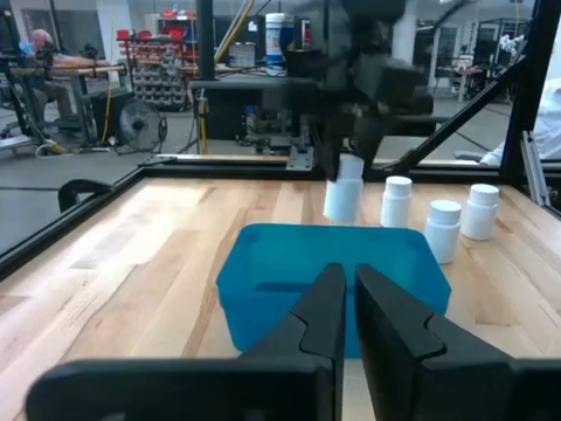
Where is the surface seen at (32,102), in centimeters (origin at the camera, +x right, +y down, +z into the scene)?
(-224.7, -98.3, 364.5)

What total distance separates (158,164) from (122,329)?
0.530 metres

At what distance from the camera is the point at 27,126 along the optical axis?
12.195ft

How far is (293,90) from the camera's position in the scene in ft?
1.150

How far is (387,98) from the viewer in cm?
33.4

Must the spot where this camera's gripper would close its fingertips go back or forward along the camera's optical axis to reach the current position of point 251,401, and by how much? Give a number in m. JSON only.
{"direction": "back", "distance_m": 0.073}

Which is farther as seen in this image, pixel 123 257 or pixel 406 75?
pixel 123 257

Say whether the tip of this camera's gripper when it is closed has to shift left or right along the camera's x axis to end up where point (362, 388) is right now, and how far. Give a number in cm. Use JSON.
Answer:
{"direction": "right", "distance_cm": 4.7}

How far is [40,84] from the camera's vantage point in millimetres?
3684

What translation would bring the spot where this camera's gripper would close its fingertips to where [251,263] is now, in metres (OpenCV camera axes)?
(-0.049, 0.035, 0.290)

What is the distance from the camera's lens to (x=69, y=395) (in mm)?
36

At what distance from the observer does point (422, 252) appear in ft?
1.226

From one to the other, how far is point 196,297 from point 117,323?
79 millimetres

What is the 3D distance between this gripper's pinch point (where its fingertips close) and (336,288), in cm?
2.5

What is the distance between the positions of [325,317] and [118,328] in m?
0.362

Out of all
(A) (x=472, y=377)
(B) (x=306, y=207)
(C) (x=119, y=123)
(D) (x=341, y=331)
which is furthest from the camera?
(C) (x=119, y=123)

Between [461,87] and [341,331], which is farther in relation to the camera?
[461,87]

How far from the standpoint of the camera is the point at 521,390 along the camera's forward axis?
0.108 ft

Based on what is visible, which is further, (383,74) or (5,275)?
(5,275)

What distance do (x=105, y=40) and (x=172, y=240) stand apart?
427.8cm

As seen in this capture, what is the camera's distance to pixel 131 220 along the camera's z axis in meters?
0.614

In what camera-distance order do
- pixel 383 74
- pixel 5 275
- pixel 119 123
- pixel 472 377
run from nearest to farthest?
pixel 472 377 → pixel 383 74 → pixel 5 275 → pixel 119 123

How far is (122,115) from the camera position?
3525 millimetres

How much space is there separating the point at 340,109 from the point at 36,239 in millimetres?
431

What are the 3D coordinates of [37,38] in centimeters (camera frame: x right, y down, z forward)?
(-216.3, -154.6, 359.4)

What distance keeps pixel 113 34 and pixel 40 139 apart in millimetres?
1293

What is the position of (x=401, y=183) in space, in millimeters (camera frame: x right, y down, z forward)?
(171, -39, 521)
